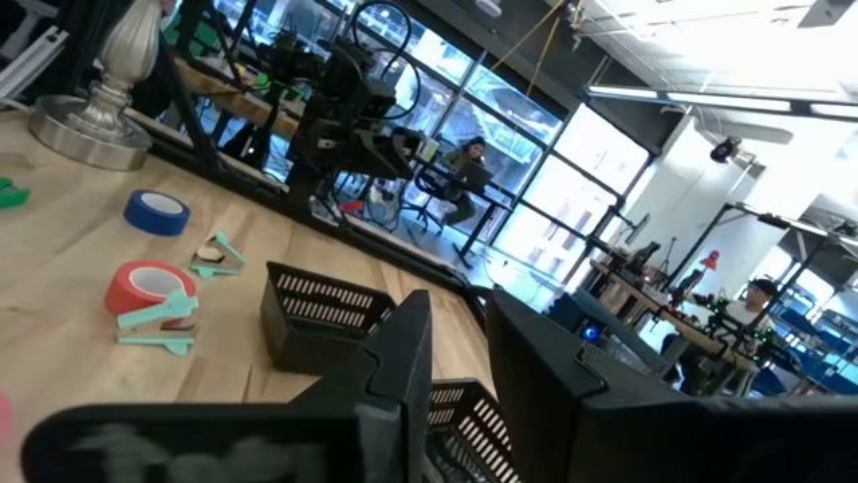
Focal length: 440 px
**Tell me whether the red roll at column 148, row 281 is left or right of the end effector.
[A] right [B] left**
B

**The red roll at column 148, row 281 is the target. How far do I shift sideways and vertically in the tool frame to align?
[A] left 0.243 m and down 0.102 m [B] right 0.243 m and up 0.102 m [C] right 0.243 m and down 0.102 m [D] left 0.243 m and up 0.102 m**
A

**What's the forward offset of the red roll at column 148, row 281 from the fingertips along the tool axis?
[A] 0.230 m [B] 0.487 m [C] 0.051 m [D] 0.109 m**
A

